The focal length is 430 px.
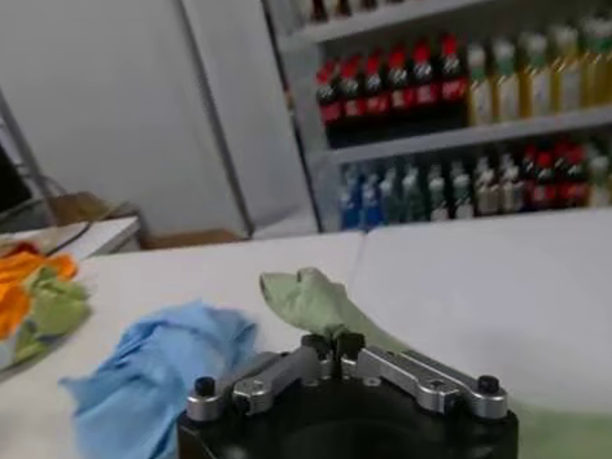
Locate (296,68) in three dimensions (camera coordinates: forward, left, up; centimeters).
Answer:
(126.8, 2.9, 47.6)

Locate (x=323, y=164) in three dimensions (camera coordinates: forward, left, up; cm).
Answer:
(141.3, -5.7, 21.5)

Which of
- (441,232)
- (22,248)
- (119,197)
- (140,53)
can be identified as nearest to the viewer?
(441,232)

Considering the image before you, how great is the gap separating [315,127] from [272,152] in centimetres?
78.3

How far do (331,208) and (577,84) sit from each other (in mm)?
783

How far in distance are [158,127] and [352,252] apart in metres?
1.89

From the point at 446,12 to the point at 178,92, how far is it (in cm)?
129.8

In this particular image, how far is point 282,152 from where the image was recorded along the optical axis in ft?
6.92

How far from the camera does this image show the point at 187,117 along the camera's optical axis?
7.052 feet

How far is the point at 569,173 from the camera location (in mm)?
1209

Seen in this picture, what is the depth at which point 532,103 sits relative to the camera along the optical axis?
1166 millimetres

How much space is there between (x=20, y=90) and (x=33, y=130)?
21.9 cm

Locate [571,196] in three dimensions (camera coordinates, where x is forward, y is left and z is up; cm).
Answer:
(123.6, -77.1, 9.6)

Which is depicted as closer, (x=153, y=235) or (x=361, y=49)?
(x=361, y=49)

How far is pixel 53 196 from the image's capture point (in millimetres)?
2603

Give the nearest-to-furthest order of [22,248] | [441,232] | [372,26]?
[441,232] → [22,248] → [372,26]

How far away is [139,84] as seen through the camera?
2123 mm

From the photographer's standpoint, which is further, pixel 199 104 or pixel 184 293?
pixel 199 104

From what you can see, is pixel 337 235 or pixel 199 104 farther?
pixel 199 104

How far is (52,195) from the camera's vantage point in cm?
259.9

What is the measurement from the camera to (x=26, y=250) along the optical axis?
3.282 feet

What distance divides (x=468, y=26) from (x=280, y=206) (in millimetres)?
1230

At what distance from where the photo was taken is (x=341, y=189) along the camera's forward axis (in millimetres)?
1488
